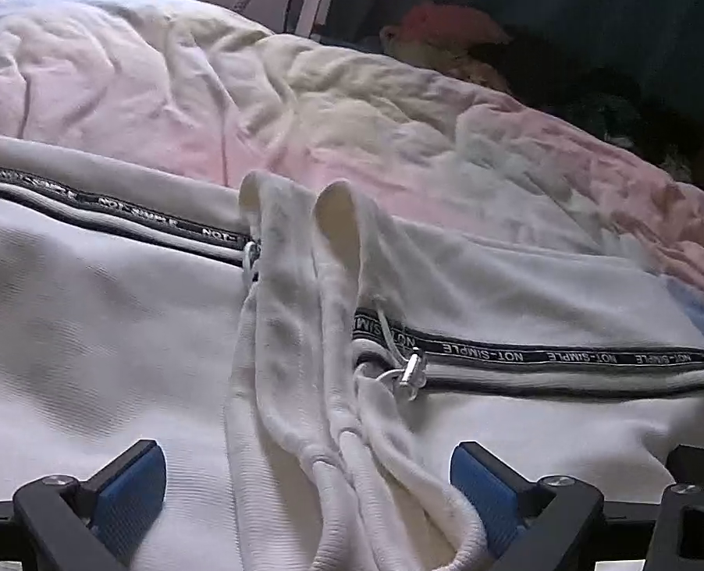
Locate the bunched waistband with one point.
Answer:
(368, 472)

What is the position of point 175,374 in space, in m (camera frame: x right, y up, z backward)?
(-0.067, -0.034, -0.213)

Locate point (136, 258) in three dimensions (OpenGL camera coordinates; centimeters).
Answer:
(-9.3, 1.2, -23.9)

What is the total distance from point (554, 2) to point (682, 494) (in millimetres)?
1840

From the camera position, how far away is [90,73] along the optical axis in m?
0.400

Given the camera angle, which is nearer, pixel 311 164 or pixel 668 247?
pixel 311 164

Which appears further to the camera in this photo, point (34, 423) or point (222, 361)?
point (222, 361)

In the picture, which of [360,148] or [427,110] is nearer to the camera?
[360,148]

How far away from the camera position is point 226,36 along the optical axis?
0.556m

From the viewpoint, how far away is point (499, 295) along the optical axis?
32.3 centimetres

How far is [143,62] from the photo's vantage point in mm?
442

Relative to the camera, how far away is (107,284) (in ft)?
0.731

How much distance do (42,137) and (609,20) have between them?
180.9cm

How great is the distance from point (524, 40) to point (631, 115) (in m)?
0.341

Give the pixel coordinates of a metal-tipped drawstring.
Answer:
[410, 374]

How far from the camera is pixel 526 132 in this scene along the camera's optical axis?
2.119ft

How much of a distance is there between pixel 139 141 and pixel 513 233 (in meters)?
0.301

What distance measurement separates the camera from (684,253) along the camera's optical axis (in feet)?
1.973

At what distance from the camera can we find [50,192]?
258 millimetres
